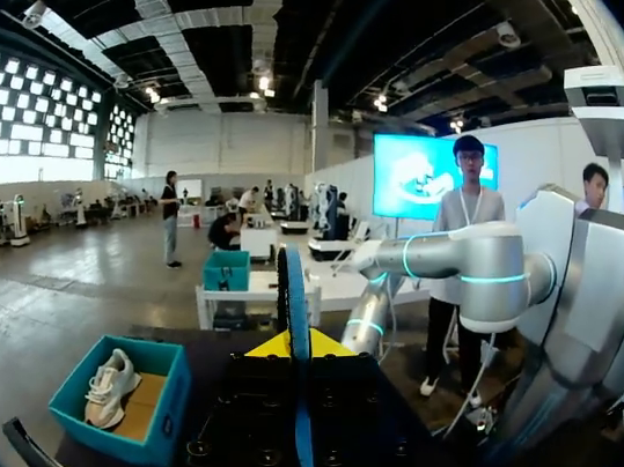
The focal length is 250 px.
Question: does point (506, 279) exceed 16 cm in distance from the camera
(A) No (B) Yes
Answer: B

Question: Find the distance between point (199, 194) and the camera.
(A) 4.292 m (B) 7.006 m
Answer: B

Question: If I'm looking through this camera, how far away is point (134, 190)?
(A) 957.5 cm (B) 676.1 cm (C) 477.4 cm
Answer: B

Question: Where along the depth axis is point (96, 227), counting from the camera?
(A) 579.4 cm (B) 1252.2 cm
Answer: A

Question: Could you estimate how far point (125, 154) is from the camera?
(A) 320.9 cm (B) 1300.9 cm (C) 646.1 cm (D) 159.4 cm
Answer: C

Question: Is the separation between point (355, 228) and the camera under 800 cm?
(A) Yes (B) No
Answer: A

